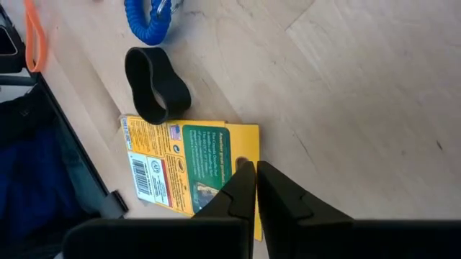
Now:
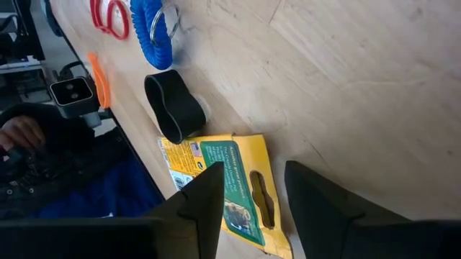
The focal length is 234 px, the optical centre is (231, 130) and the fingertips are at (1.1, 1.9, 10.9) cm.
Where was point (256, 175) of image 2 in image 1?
[241, 161]
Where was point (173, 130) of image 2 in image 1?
[155, 110]
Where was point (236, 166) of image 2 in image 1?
[222, 152]
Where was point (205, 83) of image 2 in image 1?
[198, 68]
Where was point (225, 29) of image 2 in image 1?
[237, 24]
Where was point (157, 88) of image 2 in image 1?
[144, 64]
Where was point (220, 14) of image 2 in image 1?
[235, 8]
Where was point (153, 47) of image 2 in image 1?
[149, 20]
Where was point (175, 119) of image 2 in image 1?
[165, 97]
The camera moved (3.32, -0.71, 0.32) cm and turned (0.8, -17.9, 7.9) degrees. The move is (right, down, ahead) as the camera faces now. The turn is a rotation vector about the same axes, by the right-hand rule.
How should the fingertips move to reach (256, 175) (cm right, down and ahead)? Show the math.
Match in image 1: (241, 161)
Lens distortion: small
With the camera's turn undone = (241, 161) rotated by (-0.8, 17.9, -7.9) degrees = (323, 159)
Disparity in x = 323 - 256 = 67 px
Pixels from centre = 323 - 231 = 92 px
Depth = (focal length * move right - pixels from centre * move ahead) / disparity = (234 * 3.32 - 92 * 0.32) / 67 = (776.88 - 29.44) / 67 = 747.44 / 67 = 11.2 cm
Right of the camera = (x - centre x) * depth / focal length = (256 - 231) * 11.2 / 234 = 1.2 cm
Down from the camera = (y - centre y) * depth / focal length = (175 - 130) * 11.2 / 234 = 2.2 cm
Offset = (right, down, depth) - fingertips = (1.2, 2.2, 11.2) - (1.1, 1.9, 10.9) = (0.1, 0.3, 0.3) cm
Would closing now pinch that exact spot? yes
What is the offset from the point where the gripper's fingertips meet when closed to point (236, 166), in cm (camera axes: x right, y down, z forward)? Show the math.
Match in image 1: (222, 152)
Lens distortion: small
With the camera's turn undone = (222, 152) rotated by (-0.8, 17.9, -7.9) degrees = (300, 152)
Disparity in x = 300 - 236 = 64 px
Pixels from centre = 300 - 231 = 69 px
Depth = (focal length * move right - pixels from centre * move ahead) / disparity = (234 * 3.32 - 69 * 0.32) / 64 = (776.88 - 22.08) / 64 = 754.8 / 64 = 11.8 cm
Right of the camera = (x - centre x) * depth / focal length = (236 - 231) * 11.8 / 234 = 0.3 cm
Down from the camera = (y - centre y) * depth / focal length = (166 - 130) * 11.8 / 234 = 1.8 cm
Offset = (right, down, depth) - fingertips = (0.3, 1.8, 11.8) - (1.1, 1.9, 10.9) = (-0.8, -0.1, 0.9) cm
Would closing now pinch that exact spot? maybe
